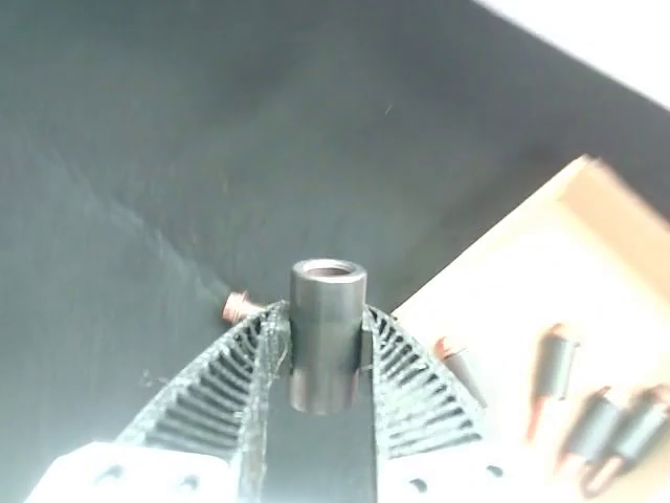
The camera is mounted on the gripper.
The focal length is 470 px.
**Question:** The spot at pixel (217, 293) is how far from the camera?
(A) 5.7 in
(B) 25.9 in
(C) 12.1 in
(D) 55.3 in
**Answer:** C

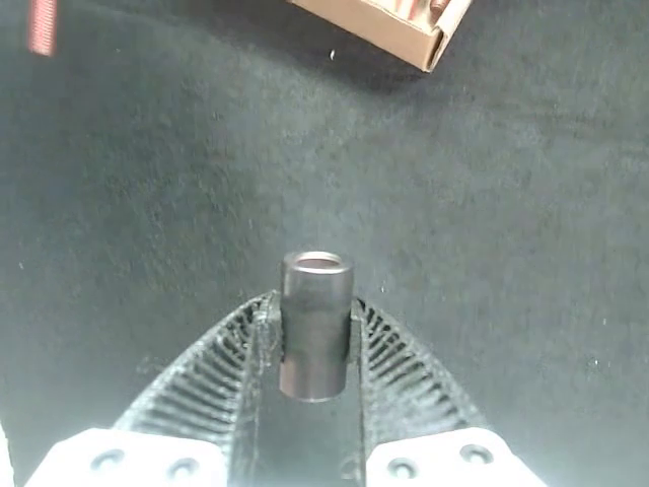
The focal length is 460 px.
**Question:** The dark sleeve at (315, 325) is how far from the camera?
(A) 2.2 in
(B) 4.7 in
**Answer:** B

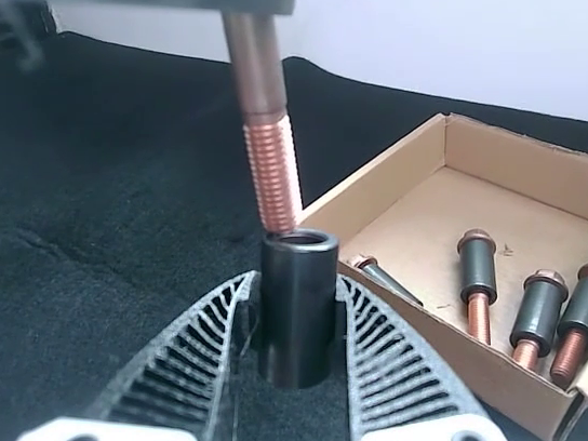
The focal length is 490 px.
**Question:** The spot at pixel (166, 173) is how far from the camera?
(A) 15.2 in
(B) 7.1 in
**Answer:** A

